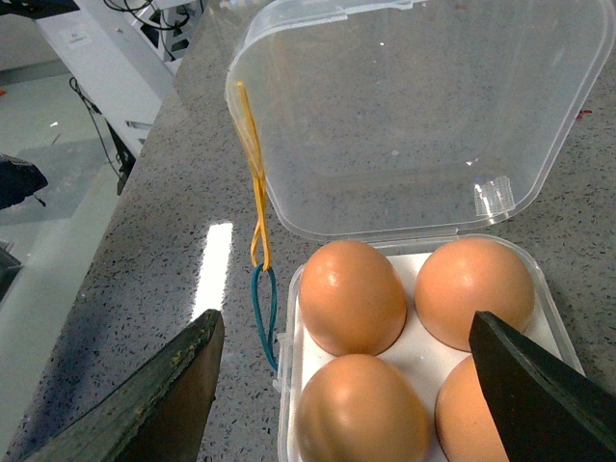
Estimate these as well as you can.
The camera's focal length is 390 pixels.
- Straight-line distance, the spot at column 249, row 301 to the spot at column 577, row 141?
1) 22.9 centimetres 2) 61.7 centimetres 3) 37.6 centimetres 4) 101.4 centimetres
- 1
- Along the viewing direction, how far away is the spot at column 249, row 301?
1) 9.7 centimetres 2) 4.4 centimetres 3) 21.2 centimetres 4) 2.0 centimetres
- 3
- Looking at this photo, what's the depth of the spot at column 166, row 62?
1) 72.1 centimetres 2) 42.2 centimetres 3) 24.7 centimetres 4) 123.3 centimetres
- 4
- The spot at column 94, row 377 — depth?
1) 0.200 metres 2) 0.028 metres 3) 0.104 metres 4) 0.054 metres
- 1
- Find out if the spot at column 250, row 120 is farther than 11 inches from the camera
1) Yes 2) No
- 2
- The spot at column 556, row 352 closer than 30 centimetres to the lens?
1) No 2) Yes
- 2
